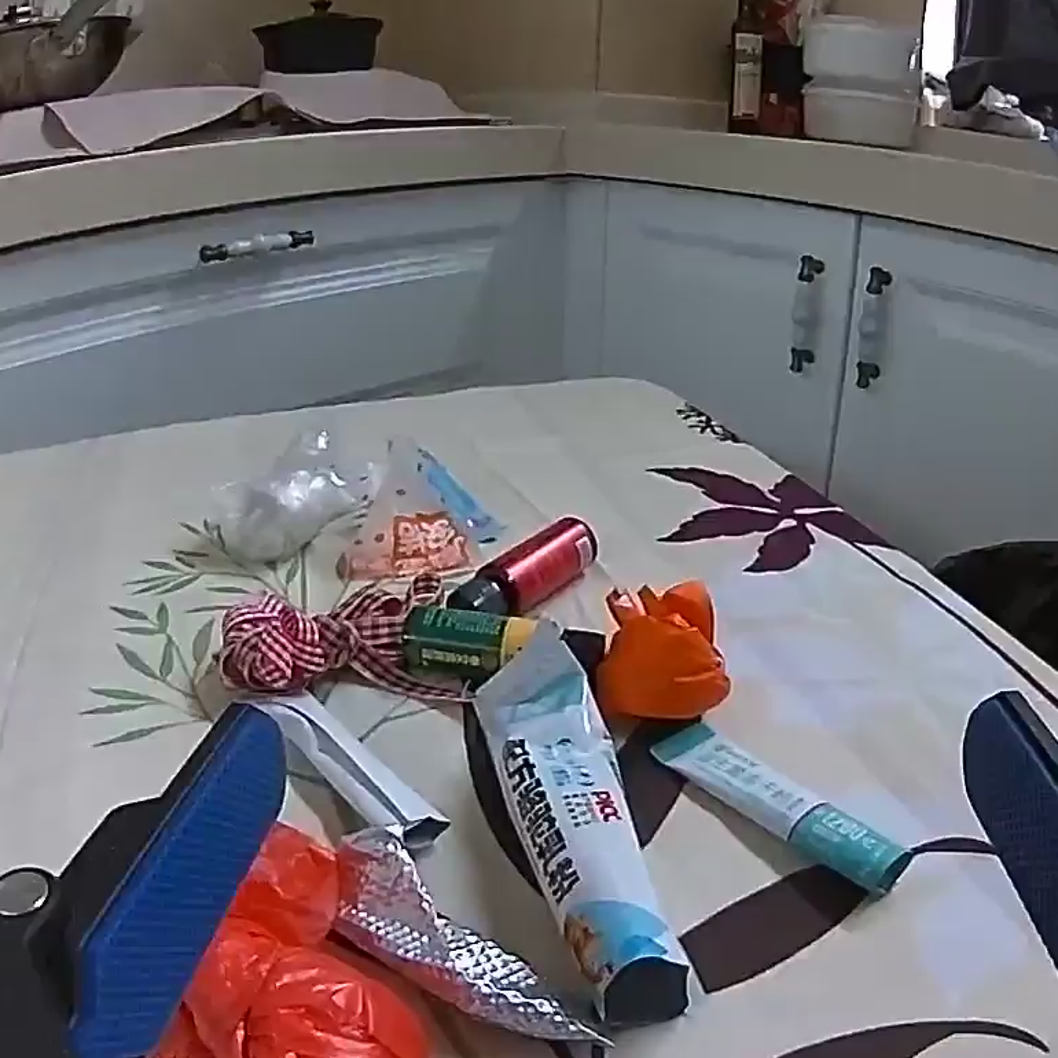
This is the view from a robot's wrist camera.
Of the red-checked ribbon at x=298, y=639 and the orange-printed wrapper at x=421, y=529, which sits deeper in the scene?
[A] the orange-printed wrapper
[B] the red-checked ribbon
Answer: [A] the orange-printed wrapper
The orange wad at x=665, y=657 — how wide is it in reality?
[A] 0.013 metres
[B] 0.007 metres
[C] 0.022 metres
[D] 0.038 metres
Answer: [D] 0.038 metres
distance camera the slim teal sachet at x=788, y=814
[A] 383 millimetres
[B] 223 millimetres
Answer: [B] 223 millimetres
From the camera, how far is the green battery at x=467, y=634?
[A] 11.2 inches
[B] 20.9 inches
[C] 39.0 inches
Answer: [A] 11.2 inches
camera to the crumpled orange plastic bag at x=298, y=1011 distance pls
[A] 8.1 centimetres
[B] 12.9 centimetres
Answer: [B] 12.9 centimetres
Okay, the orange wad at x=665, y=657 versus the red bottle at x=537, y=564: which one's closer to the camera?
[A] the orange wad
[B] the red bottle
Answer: [A] the orange wad
